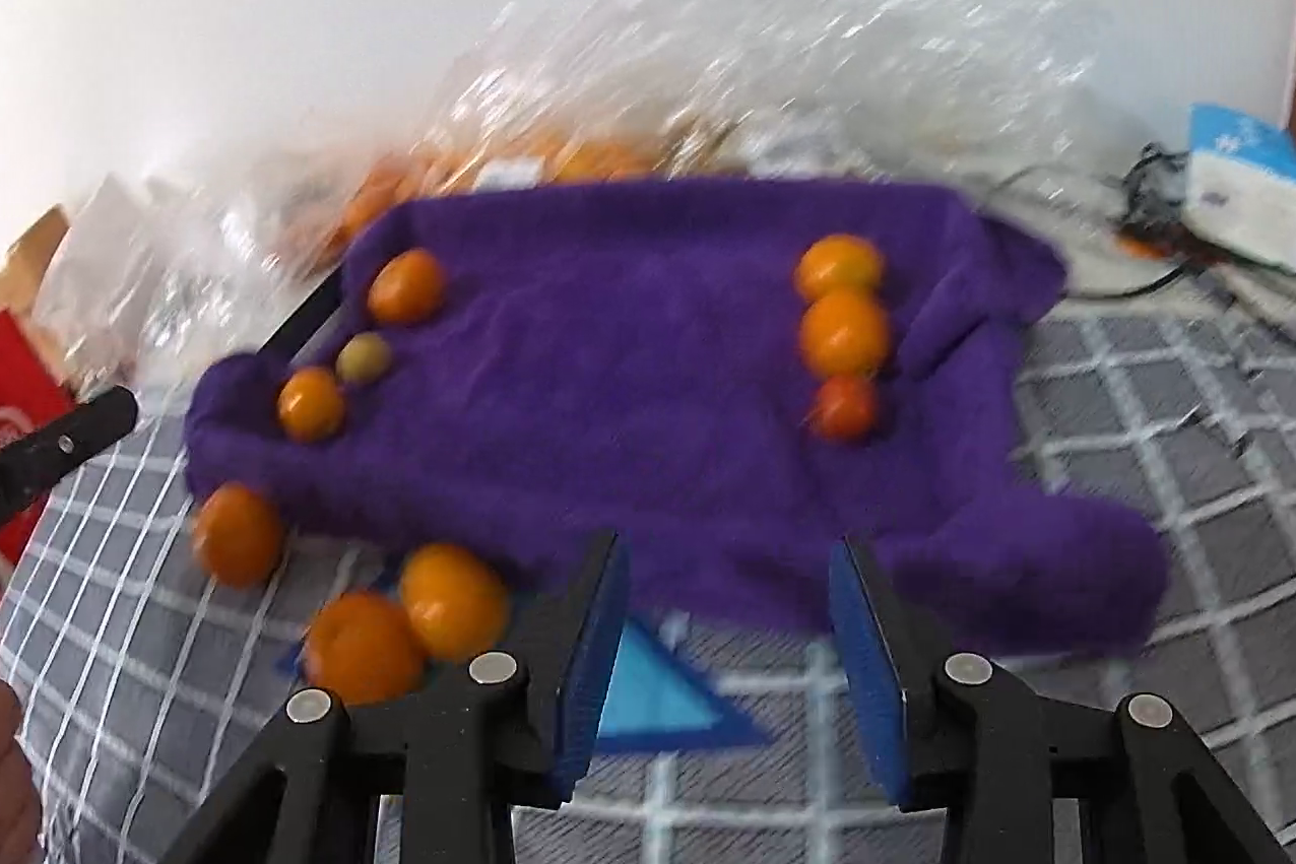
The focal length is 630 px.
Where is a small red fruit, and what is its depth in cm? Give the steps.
Location: (847, 406)
Edge pixels: (813, 407), (878, 412)
Apparent size = √((878 - 813)² + (412 - 407)²) = 65 px
Real size ≈ 2.2 cm
Distance = focal length · real size / apparent size = 630 · 2.2 / 65 = 21.3 cm
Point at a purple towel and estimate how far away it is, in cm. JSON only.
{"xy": [634, 391], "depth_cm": 24.3}
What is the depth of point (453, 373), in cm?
26.4
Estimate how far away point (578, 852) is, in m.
0.13
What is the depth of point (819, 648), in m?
0.17
